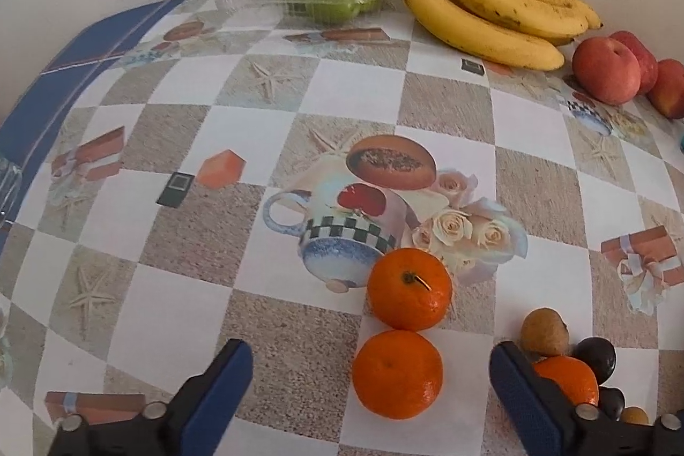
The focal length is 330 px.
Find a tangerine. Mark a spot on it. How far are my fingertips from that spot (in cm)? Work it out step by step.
Where the fingertips would meet: at (368, 336), depth ≈ 13.1 cm
Tangerine: at (397, 369), depth ≈ 11.8 cm
Ahead = object depth - fingertip depth = 11.8 - 13.1 = -1.3 cm
Right of the fingertips ≈ 1.1 cm
Down from the fingertips ≈ 1.0 cm
Straight-line distance = √(ahead² + right² + down²) = √((-1.3)² + 1.1² + 1.0²) = 2.0 cm
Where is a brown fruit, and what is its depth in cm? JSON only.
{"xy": [543, 328], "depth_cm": 13.7}
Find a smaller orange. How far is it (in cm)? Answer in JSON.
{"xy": [576, 379], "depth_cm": 11.6}
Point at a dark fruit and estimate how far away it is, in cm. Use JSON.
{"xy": [597, 353], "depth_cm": 13.2}
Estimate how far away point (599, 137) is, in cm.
22.1
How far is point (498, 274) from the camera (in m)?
0.169
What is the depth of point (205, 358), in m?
0.143
